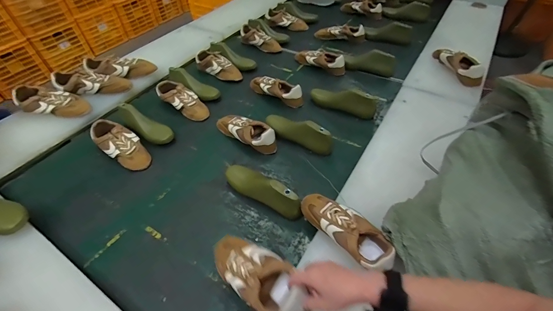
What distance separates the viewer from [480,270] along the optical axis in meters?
0.432

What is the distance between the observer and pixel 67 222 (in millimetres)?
703

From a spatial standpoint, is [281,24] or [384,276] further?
[281,24]

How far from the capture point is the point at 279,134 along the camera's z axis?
0.858m

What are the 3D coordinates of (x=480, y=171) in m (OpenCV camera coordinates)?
(0.382, 0.031, 0.510)

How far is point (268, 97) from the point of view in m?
1.028

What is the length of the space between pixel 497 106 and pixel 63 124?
1.208 metres

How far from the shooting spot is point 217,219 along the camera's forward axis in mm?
699

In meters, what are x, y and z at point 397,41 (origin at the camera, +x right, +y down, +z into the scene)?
(0.589, -0.552, 1.325)

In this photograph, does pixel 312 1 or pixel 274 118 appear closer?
pixel 274 118

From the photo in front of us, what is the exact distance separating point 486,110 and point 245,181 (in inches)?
23.75

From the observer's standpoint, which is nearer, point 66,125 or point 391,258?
point 391,258

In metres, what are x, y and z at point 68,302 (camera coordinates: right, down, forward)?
(-0.401, 0.284, 0.527)

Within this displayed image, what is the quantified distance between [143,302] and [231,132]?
49.4 centimetres

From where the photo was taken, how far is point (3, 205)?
65.3 cm

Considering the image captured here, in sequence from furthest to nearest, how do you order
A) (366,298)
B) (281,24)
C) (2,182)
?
(281,24)
(2,182)
(366,298)

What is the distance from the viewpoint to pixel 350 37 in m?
1.268

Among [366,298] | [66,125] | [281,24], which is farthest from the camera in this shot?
[281,24]

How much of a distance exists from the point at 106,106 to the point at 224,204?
575mm

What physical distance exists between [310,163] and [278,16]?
36.79 inches

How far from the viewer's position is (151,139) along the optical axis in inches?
33.67

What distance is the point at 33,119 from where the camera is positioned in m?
0.880

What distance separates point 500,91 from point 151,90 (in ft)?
3.587
